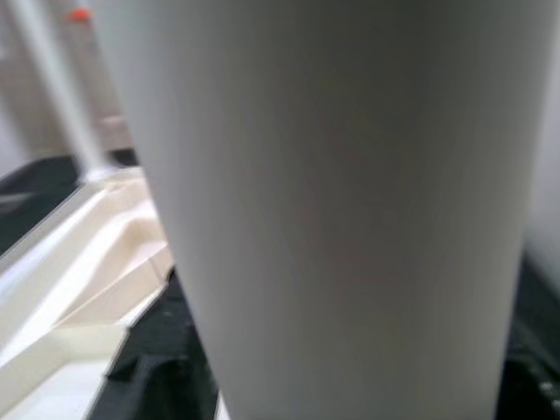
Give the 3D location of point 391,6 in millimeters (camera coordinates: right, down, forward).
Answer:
(11, -19, 35)

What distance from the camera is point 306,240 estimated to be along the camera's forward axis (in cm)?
4.7

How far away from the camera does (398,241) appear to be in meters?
0.046

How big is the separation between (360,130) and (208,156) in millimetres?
18

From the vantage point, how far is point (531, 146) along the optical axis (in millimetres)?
45

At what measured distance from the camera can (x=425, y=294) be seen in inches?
1.97

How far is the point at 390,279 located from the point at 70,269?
1.340 feet

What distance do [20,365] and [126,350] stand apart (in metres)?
0.267

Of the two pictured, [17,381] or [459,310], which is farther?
[17,381]

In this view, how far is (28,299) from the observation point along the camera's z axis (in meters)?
0.338

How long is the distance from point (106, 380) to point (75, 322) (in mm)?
271

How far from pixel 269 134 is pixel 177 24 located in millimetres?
15

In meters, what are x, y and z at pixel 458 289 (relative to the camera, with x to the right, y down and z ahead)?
(0.024, 0.011, 0.050)

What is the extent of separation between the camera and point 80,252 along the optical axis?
1.329ft

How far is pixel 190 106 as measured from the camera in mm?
43

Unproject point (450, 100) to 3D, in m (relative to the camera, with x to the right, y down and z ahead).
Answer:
(0.018, -0.012, 0.039)

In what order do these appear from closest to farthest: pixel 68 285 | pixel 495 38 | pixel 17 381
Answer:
1. pixel 495 38
2. pixel 17 381
3. pixel 68 285

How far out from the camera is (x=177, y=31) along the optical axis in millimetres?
39

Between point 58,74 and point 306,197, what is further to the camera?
point 58,74

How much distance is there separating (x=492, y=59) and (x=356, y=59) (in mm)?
14

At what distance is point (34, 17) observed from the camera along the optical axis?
41.1cm

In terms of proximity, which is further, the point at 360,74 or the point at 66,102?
the point at 66,102

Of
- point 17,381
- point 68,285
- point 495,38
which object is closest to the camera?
point 495,38
